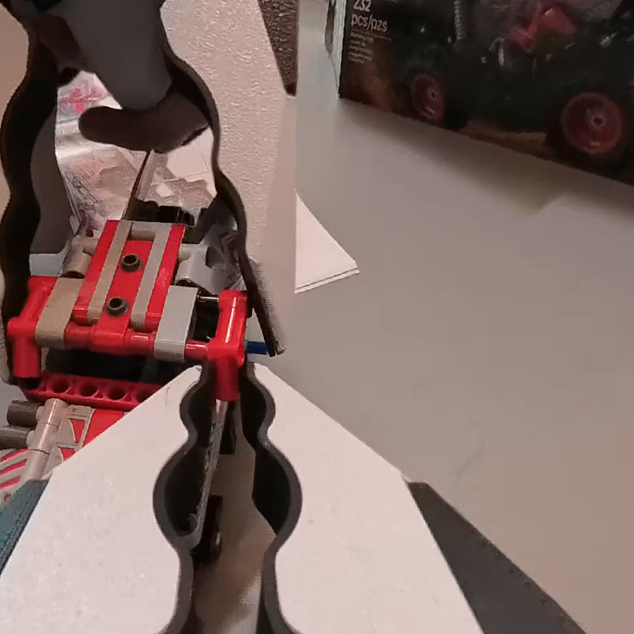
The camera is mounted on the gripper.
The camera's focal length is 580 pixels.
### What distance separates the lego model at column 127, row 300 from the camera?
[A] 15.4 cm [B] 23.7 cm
A

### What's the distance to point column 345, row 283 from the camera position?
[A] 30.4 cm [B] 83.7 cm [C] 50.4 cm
A

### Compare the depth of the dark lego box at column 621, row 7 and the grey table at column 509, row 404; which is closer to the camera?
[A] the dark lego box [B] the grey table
B

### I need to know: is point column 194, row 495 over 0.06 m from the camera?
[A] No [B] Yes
B

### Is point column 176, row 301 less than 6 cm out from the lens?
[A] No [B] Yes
A

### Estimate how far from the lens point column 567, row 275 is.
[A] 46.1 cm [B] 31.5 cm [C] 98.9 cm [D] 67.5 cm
B

